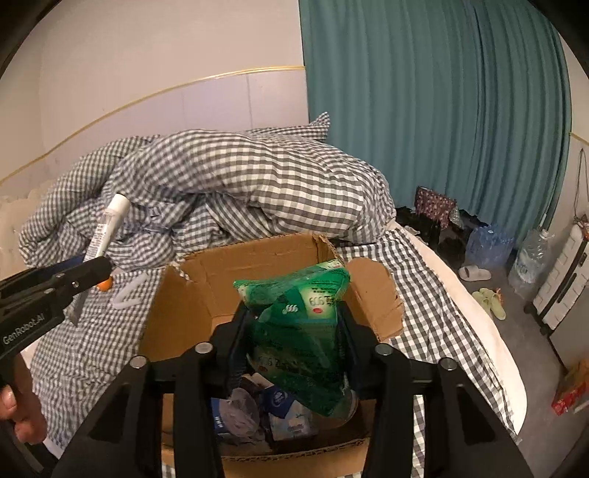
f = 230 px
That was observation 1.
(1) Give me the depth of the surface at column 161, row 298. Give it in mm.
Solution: 269 mm
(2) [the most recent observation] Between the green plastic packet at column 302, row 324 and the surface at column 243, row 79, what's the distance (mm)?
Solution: 1372 mm
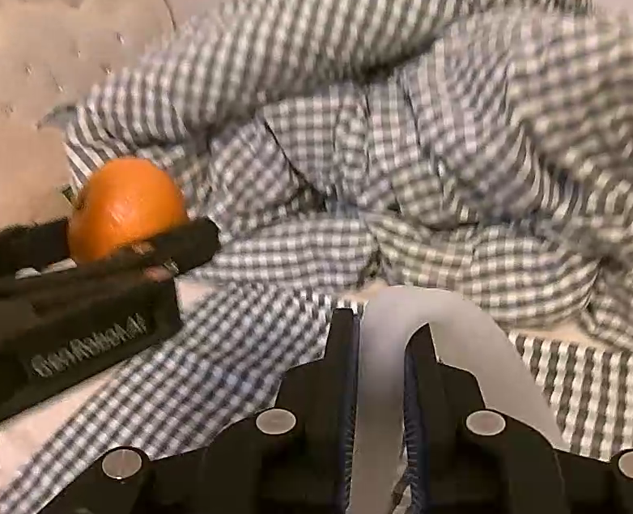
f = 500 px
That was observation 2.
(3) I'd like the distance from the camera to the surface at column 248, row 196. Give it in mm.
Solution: 609 mm
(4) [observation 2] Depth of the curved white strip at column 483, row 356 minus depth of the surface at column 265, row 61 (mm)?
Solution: -346 mm
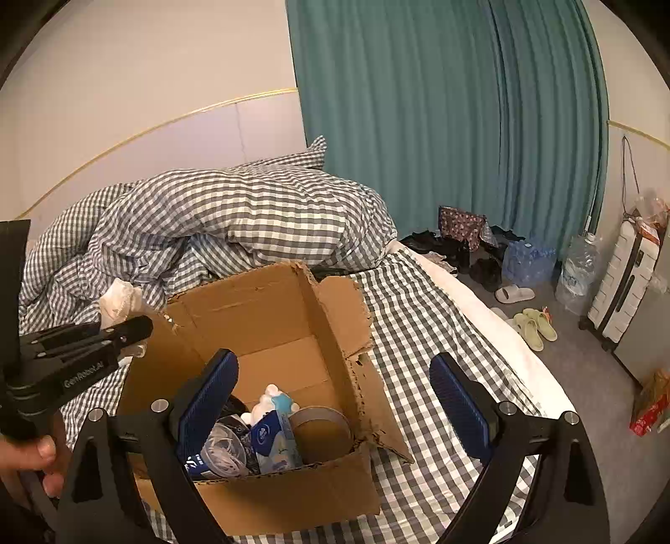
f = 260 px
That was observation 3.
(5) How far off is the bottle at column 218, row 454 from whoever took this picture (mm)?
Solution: 196 mm
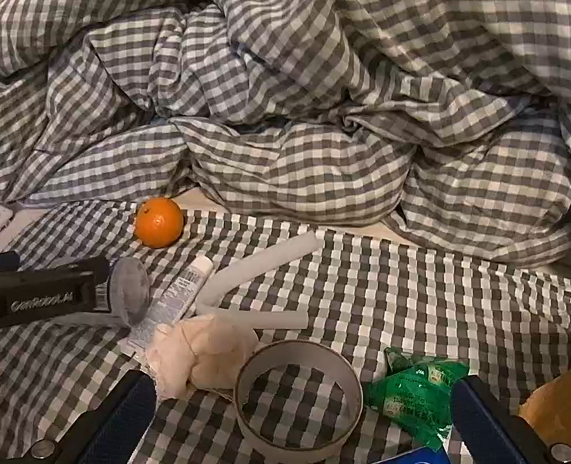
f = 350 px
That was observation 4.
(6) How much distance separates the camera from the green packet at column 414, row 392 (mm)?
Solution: 200 mm
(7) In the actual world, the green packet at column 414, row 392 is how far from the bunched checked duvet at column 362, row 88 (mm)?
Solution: 254 mm
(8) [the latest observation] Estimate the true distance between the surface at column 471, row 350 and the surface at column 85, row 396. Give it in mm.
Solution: 312 mm
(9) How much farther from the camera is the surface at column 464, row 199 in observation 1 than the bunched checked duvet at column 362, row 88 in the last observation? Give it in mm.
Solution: 1432 mm
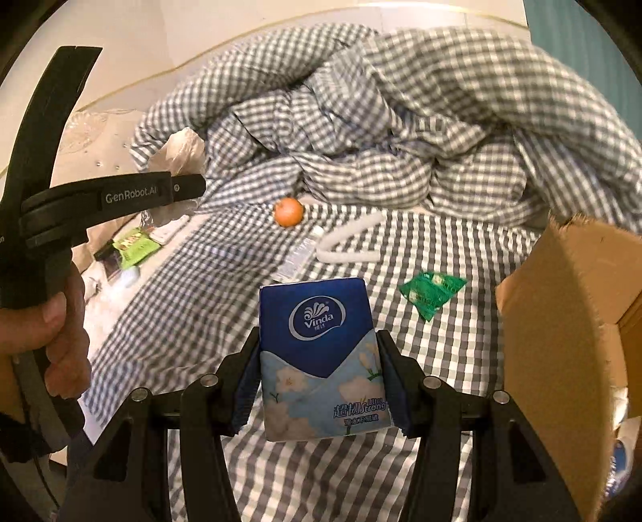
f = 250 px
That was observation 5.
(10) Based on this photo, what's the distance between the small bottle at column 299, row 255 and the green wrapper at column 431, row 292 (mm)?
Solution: 202 mm
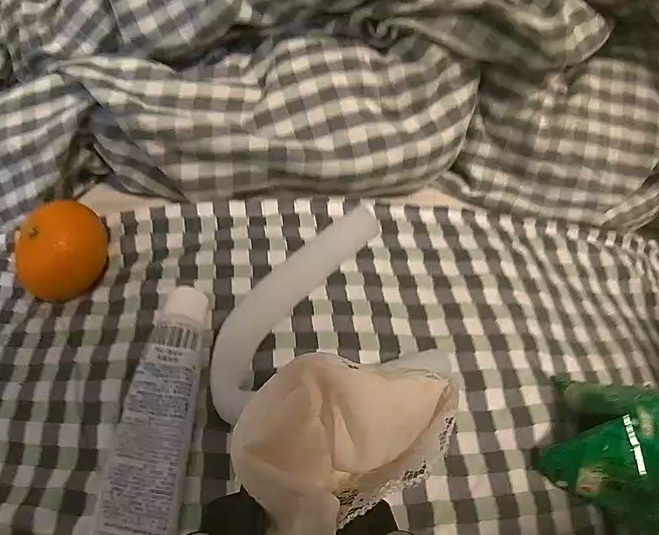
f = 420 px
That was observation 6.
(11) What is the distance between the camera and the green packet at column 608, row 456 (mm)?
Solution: 129 mm
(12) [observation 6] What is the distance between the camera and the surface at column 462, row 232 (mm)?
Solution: 247 mm
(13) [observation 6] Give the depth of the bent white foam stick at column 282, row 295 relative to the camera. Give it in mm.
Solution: 195 mm
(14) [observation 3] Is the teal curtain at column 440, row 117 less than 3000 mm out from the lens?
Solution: Yes
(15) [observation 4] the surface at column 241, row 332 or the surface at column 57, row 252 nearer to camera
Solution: The surface at column 241, row 332
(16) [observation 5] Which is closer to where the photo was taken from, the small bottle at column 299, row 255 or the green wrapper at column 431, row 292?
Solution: The green wrapper
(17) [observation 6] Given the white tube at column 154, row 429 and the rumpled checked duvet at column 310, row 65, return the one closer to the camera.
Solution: The white tube
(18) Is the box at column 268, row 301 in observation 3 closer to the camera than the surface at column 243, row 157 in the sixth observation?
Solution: No
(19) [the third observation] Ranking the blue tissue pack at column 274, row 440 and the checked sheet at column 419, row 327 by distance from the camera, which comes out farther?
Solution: The checked sheet
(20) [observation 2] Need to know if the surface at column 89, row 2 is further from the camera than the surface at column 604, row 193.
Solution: Yes
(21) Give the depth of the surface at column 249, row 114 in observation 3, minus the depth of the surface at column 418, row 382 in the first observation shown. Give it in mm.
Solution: 1023 mm
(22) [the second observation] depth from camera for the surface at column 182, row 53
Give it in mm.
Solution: 487 mm
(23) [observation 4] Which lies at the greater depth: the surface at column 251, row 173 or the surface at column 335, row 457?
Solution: The surface at column 251, row 173
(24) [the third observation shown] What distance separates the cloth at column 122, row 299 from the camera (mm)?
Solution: 140 mm
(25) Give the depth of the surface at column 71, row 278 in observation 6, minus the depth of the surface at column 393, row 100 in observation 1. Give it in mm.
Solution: -1050 mm
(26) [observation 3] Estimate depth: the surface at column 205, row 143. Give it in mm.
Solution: 1094 mm
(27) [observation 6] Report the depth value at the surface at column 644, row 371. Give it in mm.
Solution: 191 mm
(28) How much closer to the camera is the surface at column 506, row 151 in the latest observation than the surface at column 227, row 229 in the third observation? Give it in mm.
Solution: 98 mm
